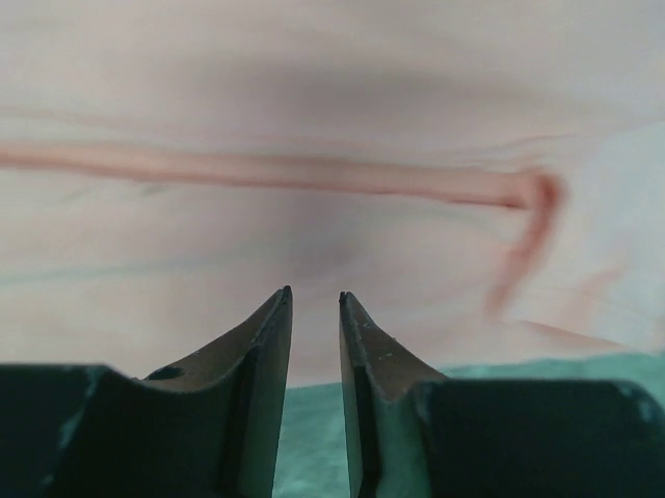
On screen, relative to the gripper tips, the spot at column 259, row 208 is higher.
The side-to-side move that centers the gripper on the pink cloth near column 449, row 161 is 6.4 centimetres right.
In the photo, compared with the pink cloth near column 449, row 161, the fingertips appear lower.
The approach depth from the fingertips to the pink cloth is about 8.4 centimetres.
